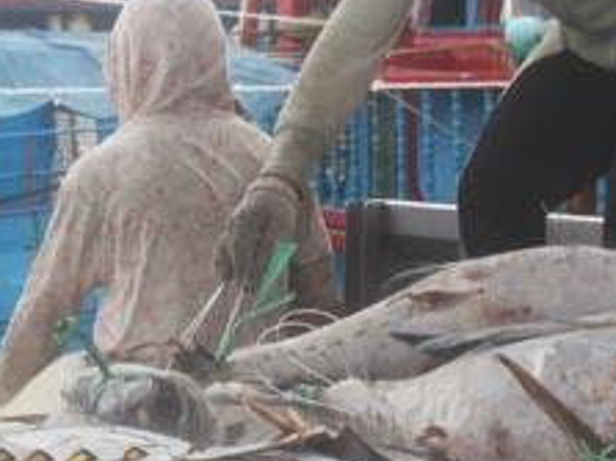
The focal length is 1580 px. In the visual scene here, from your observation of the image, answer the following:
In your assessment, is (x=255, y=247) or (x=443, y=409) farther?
(x=255, y=247)

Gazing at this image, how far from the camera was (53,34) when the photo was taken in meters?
11.9

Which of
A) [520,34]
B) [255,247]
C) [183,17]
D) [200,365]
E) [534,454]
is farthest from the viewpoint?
[520,34]

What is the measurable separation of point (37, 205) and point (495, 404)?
916 centimetres

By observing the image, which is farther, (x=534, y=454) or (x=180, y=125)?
(x=180, y=125)

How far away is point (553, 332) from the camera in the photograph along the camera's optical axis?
234 centimetres

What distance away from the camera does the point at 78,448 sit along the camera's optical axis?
1.90 m

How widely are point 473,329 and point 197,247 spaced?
1.66 m

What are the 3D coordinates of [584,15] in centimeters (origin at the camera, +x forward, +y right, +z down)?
(349, 62, -48)

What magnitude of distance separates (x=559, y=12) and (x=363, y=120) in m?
5.91

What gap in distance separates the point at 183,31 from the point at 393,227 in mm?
905

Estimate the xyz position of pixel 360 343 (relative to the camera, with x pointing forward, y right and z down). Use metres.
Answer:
(2.73, 0.09, 0.19)

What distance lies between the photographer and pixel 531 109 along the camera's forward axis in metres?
3.78

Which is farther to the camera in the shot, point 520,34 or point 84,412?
point 520,34

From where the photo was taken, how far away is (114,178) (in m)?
4.20

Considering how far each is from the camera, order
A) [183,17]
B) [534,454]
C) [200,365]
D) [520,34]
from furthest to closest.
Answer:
1. [520,34]
2. [183,17]
3. [200,365]
4. [534,454]

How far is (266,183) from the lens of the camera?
3326 millimetres

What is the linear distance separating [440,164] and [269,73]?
177 cm

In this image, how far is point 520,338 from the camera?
238 cm

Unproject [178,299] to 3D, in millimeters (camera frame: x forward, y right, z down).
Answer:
(4138, -331, 177)

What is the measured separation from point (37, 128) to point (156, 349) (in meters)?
9.09

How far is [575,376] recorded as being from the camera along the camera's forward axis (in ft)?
7.20

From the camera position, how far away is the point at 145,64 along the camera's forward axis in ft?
14.4
